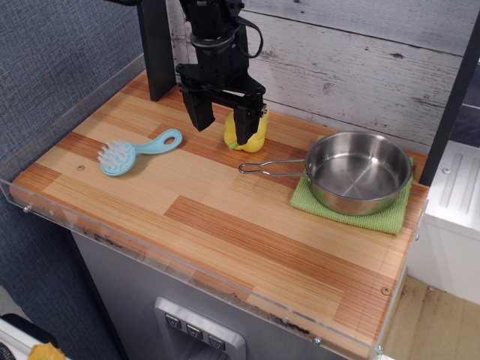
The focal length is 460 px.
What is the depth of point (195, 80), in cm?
45.7
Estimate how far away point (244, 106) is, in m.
0.425
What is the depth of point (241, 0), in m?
0.403
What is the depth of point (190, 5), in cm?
37.9
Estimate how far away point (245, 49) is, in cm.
43.4
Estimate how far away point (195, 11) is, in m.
0.381
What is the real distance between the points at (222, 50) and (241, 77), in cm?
3.9
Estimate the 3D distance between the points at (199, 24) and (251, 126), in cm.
11.7
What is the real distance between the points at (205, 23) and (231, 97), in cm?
8.0
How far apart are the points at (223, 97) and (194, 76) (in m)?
0.034
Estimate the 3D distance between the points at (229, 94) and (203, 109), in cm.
4.4
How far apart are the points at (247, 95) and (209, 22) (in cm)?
7.8
